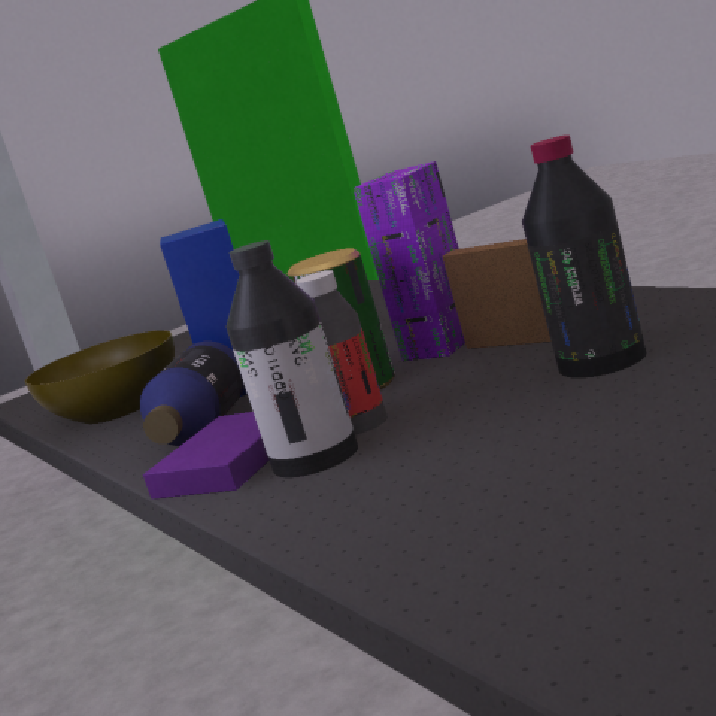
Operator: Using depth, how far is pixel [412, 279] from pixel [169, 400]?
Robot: Around 24.3 centimetres
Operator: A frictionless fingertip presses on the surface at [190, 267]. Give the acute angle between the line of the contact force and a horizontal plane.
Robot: Around 0°
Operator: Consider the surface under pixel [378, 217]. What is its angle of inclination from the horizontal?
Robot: Around 90°
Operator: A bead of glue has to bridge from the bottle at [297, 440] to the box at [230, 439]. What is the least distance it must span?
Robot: Around 1.1 centimetres
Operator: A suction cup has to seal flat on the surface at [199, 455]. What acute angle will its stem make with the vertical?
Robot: Around 0°
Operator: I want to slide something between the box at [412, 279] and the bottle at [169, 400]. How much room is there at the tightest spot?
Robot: Around 14.5 centimetres
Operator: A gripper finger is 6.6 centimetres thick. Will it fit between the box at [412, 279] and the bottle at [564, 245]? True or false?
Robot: True
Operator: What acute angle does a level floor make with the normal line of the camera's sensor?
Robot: Around 14°
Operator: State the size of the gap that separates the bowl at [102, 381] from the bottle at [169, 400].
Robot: Around 6.6 centimetres
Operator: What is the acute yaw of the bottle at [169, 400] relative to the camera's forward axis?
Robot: Around 15°
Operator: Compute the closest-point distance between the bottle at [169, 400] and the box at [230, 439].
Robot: Around 0.5 centimetres
